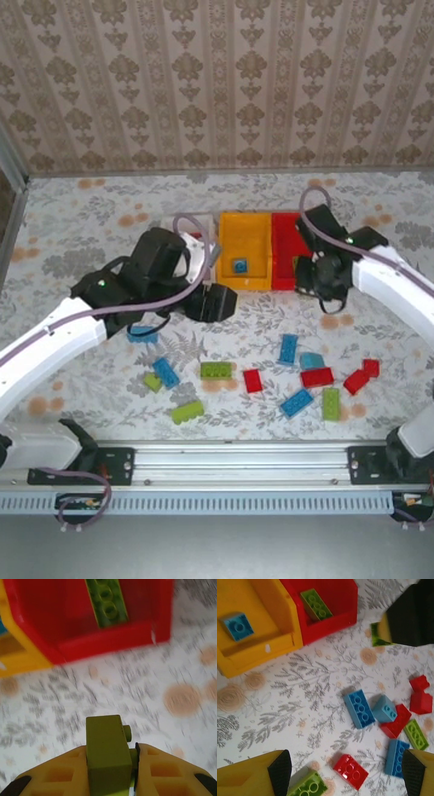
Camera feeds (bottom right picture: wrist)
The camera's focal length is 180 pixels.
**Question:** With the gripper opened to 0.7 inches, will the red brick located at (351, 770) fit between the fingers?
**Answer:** no

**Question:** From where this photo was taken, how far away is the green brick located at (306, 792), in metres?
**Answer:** 0.250 metres.

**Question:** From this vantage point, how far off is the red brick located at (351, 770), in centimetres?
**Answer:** 28.3 centimetres or so.

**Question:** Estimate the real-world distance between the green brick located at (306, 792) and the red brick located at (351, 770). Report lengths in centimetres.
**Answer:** I get 7.3 centimetres.

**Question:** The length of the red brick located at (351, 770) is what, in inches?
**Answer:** Estimated 2.0 inches.

